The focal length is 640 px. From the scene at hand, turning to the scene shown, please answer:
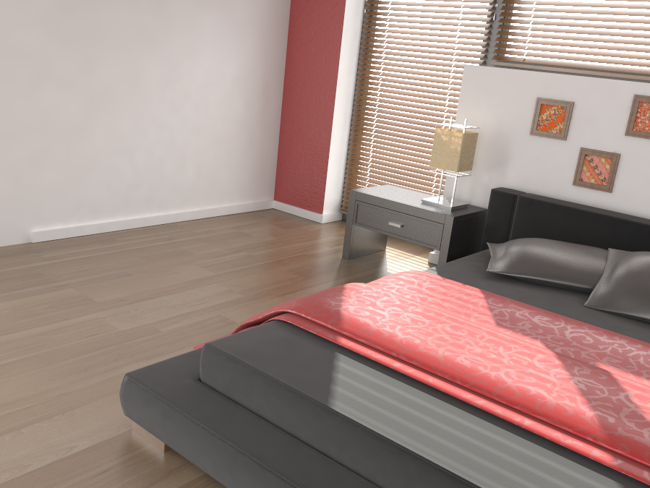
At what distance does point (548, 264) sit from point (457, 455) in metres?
1.50

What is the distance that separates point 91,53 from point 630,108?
112 inches

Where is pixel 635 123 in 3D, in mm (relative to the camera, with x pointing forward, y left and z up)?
(3149, -1527, 590)

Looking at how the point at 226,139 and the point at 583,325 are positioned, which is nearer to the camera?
the point at 583,325

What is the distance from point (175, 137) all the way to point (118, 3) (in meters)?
0.86

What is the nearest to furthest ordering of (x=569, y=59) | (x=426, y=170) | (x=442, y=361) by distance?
1. (x=442, y=361)
2. (x=569, y=59)
3. (x=426, y=170)

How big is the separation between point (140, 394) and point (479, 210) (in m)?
2.35

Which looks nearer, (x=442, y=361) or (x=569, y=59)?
(x=442, y=361)

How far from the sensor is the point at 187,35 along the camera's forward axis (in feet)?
13.1

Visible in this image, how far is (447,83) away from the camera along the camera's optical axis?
4.07 metres

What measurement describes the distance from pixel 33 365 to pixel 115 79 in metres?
1.99

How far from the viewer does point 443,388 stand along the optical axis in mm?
1715

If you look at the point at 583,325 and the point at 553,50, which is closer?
the point at 583,325

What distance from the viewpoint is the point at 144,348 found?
8.11 feet

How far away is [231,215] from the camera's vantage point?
4.60 meters

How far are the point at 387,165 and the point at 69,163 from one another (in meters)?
2.05

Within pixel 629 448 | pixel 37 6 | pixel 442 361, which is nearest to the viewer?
pixel 629 448

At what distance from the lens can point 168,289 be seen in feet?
10.1

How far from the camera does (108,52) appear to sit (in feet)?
11.9

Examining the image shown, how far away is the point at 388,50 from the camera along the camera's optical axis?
4390 mm

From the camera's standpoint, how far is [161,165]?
13.4 ft

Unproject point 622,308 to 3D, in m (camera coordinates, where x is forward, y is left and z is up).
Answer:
(2.47, -1.16, -0.25)

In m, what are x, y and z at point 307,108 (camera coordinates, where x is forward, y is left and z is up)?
(4.62, 0.12, 0.97)
